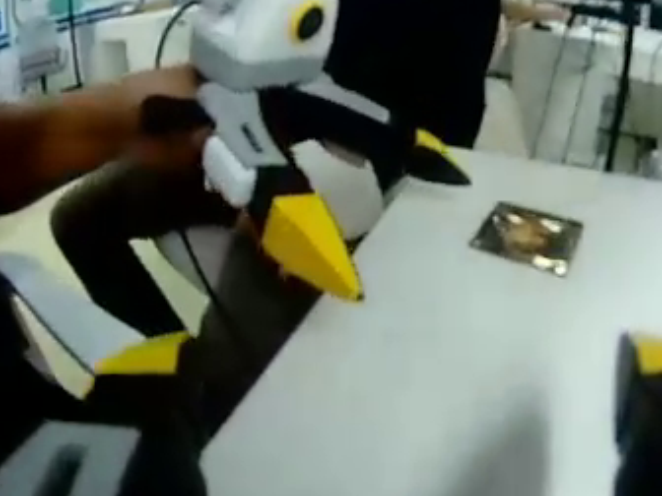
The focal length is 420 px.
Prompt: Which is farther away in this picture, the surface at (416,388) or the surface at (442,487)?
Response: The surface at (416,388), I'd say.

Prompt: Looking at this photo, is the surface at (213,69) farther from the camera than the surface at (617,207)?
Response: nope

Prompt: How far back from the lens is the surface at (227,95)?
Response: That's 0.210m.

Prompt: What's nearer the camera in this picture, the surface at (391,461) or the surface at (424,394)?
Response: The surface at (391,461) is nearer.

Prompt: I'm wondering how far the surface at (391,461) is from the surface at (617,207).
Response: I'd say 0.253m.

